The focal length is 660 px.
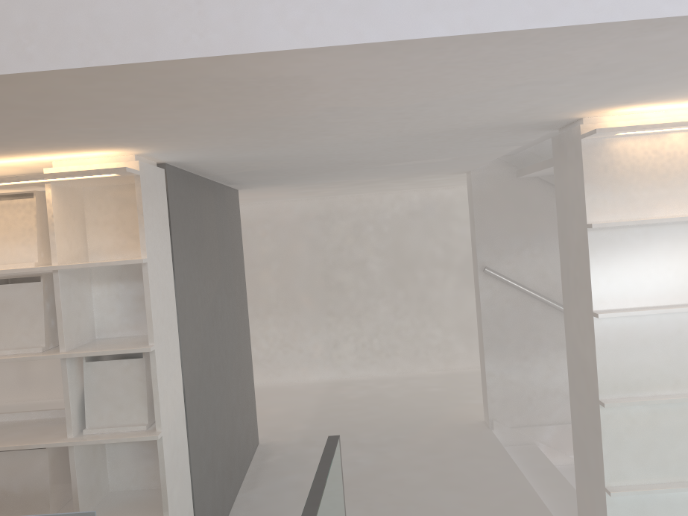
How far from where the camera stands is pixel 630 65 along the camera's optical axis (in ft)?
5.36

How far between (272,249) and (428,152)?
359 centimetres

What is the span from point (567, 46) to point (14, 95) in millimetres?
1198

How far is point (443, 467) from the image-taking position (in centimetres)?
403

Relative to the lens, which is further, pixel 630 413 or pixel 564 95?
pixel 630 413

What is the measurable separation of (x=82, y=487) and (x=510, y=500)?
214cm

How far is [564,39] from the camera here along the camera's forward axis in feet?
4.41

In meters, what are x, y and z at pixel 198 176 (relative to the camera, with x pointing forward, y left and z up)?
(3.44, 0.76, 0.43)

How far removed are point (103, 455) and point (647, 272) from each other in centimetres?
229

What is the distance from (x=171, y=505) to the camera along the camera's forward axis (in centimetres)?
255

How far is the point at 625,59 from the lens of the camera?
5.13 feet

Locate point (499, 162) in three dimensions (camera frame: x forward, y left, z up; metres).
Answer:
(4.61, -1.08, 0.66)

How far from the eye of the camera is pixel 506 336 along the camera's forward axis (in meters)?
4.69

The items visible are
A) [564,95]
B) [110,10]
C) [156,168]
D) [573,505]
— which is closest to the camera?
[110,10]

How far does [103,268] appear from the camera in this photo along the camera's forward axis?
2780mm

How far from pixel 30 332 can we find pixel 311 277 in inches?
164

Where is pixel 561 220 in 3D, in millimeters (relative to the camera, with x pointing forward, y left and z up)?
(2745, -899, 156)

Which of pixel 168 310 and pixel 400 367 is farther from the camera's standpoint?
pixel 400 367

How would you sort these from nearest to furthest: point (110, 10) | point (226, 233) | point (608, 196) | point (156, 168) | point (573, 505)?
point (110, 10) < point (608, 196) < point (156, 168) < point (573, 505) < point (226, 233)

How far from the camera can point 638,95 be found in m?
2.09

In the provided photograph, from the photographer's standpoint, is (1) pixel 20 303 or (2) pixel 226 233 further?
(2) pixel 226 233

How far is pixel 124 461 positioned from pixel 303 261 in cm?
393

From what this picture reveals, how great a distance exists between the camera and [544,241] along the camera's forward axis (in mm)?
4662
